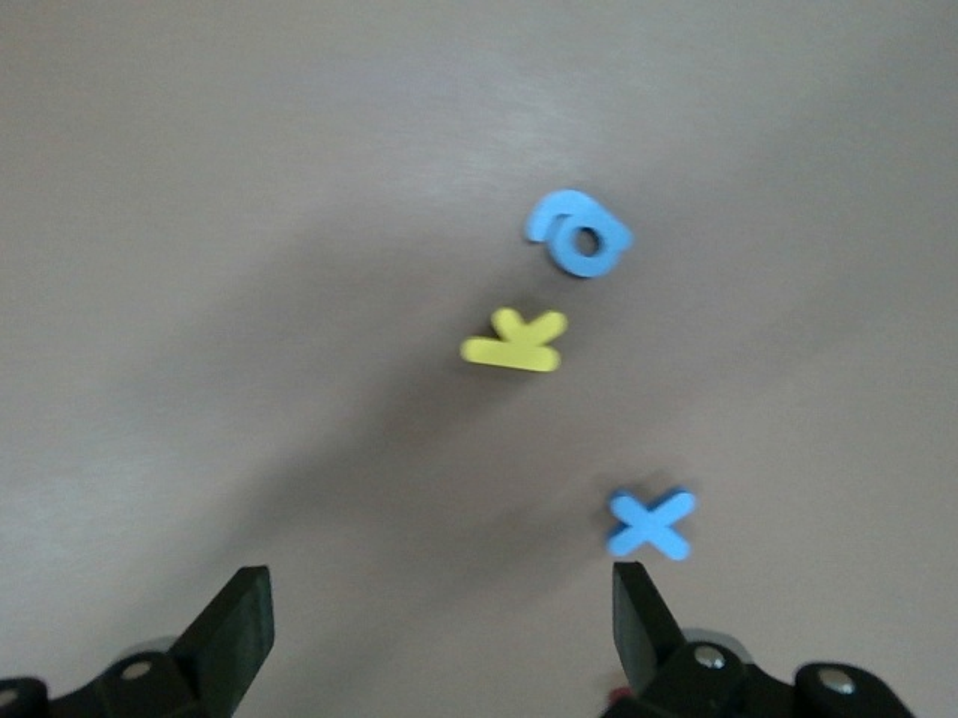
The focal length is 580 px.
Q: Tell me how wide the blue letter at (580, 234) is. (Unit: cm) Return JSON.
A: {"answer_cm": 3.4}
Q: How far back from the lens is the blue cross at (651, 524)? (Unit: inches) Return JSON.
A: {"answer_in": 8.7}
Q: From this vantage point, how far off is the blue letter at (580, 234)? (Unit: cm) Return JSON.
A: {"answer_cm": 20.5}
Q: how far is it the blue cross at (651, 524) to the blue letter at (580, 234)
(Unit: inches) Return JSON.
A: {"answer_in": 4.5}
